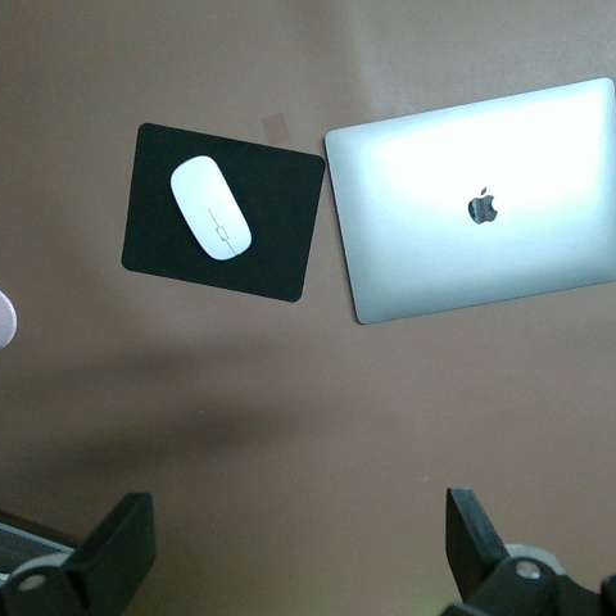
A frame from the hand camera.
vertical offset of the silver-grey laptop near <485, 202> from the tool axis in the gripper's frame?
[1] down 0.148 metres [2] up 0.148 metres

2

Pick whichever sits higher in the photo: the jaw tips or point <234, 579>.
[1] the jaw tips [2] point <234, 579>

1

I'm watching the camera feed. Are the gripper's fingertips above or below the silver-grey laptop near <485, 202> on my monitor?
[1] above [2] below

2

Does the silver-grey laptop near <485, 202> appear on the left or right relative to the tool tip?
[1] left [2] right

2

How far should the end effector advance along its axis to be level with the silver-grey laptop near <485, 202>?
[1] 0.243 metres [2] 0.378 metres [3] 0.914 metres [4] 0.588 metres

2

